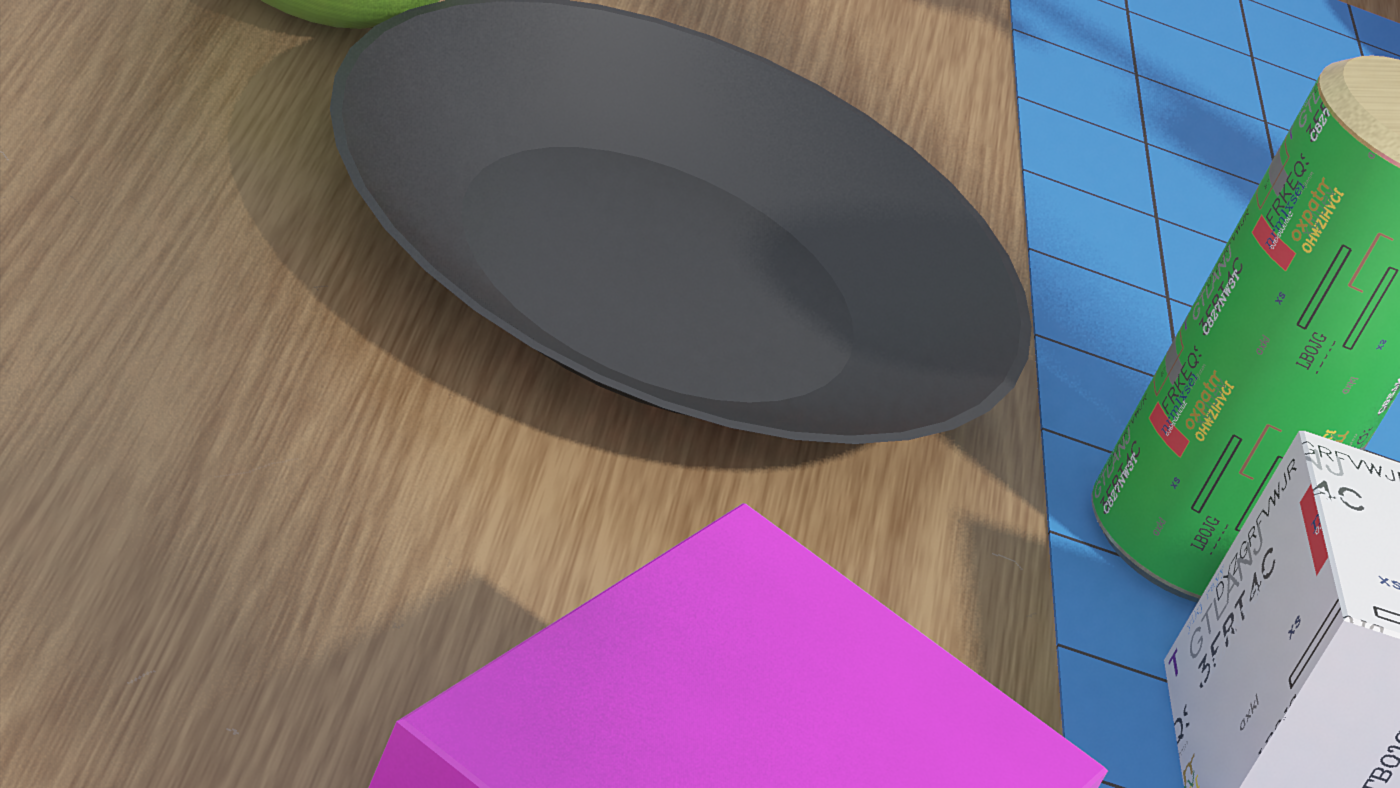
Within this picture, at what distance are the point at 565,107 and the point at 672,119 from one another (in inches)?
1.24

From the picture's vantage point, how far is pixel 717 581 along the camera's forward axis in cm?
62.8

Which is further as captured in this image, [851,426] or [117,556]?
[851,426]

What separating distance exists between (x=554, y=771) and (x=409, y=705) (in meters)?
0.095

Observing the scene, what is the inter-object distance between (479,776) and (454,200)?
0.905 ft

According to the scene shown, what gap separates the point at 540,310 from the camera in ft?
2.567

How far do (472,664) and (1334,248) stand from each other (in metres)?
0.221

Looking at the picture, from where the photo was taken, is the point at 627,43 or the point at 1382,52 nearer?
the point at 627,43

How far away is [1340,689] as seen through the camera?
0.678m

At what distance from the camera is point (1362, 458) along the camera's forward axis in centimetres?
72.5

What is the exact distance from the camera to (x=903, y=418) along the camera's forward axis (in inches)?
30.47

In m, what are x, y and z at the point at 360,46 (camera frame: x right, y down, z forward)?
(-0.086, -0.088, 0.810)

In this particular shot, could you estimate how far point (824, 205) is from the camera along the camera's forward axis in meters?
0.865

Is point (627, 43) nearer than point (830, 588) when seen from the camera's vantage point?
No

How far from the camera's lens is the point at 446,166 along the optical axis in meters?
0.814

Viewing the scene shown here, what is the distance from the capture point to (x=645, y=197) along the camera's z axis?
0.845 metres

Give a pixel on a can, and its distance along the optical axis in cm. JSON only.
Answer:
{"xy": [1271, 338], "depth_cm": 74.8}

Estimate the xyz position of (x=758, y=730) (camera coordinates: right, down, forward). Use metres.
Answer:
(0.011, 0.063, 0.595)
